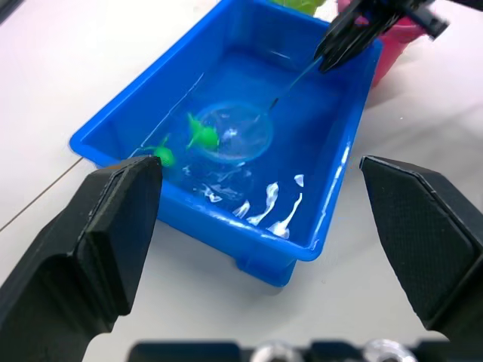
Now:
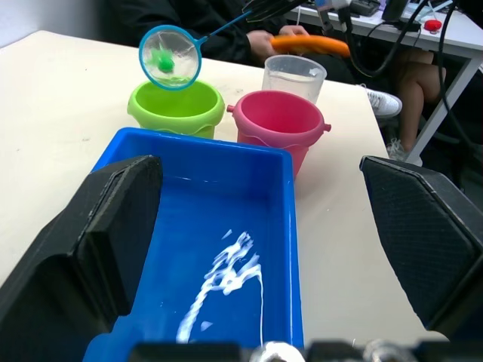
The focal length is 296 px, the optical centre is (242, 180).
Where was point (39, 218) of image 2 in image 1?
hidden
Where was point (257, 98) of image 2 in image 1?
out of view
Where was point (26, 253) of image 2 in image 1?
on the gripper
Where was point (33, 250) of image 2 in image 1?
on the gripper
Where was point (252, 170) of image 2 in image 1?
hidden
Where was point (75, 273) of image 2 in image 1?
on the gripper
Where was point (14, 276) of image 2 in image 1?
on the gripper
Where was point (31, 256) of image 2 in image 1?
on the gripper
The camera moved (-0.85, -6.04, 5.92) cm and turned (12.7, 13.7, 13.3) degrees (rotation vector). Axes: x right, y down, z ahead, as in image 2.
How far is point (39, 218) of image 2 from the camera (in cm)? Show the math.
Match in image 1: hidden, so can't triangulate
Estimated depth ≈ 30.2 cm
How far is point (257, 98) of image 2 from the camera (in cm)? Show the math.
Match in image 1: out of view, so can't triangulate
Estimated depth ≈ 37.6 cm
